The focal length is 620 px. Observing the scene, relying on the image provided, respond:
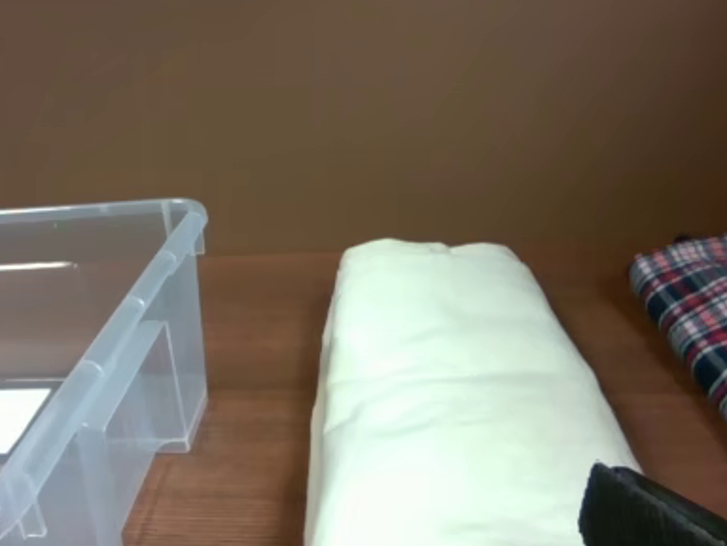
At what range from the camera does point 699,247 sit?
48.4 centimetres

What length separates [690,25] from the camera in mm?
541

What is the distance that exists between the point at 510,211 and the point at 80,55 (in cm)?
43.3

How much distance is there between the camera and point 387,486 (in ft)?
0.969

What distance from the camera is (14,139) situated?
0.574m

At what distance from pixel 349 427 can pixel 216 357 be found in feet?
0.535

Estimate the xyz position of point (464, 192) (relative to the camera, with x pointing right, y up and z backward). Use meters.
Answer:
(0.097, 0.078, -0.609)

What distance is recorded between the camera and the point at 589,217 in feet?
2.047

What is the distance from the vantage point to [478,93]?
0.564m

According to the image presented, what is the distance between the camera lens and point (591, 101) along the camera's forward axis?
56.9 centimetres

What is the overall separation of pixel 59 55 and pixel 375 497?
485mm

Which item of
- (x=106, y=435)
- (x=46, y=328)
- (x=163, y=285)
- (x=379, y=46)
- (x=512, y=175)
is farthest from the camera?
(x=512, y=175)

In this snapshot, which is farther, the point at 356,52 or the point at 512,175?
the point at 512,175

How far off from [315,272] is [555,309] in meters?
0.217

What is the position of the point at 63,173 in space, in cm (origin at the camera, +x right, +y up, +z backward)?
(-30.3, 10.0, -59.2)

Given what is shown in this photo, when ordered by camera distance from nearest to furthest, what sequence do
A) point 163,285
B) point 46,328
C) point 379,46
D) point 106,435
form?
point 106,435 < point 163,285 < point 46,328 < point 379,46

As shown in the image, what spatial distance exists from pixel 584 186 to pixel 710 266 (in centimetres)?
17.0

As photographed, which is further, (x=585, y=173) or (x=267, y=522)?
(x=585, y=173)

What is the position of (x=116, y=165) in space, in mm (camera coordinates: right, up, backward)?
(-246, 107, -590)

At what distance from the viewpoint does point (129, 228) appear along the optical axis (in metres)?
0.394

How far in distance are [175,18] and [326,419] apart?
1.252ft

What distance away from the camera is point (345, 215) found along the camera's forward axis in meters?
0.618

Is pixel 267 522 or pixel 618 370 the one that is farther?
pixel 618 370
